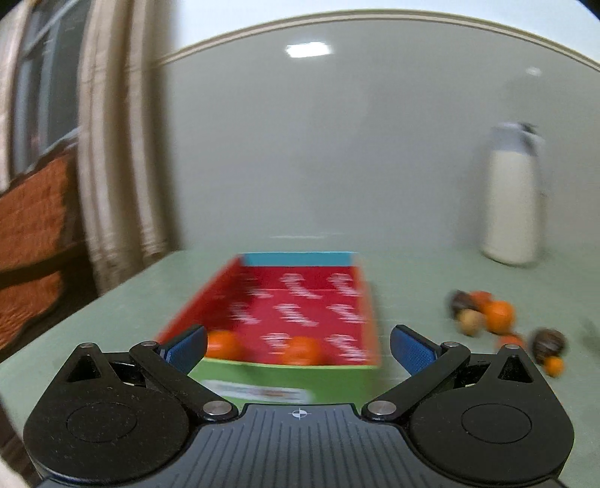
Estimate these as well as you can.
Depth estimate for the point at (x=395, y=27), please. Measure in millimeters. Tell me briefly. The estimated depth of the point at (x=395, y=27) from the camera is 432 mm.
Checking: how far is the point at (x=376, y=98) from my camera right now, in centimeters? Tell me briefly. The range from the camera to the point at (x=376, y=98) is 50.2 cm.
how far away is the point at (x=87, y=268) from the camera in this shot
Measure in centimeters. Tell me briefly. In this image, the depth of the point at (x=87, y=268) is roughly 62.2 cm.
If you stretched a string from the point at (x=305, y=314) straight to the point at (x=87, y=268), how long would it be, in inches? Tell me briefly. The point at (x=305, y=314) and the point at (x=87, y=268) sit about 26.2 in from each other.
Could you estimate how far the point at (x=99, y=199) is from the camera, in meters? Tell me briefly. Along the camera's viewing axis, the point at (x=99, y=199) is 0.548 m out.
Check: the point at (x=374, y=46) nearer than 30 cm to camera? No.
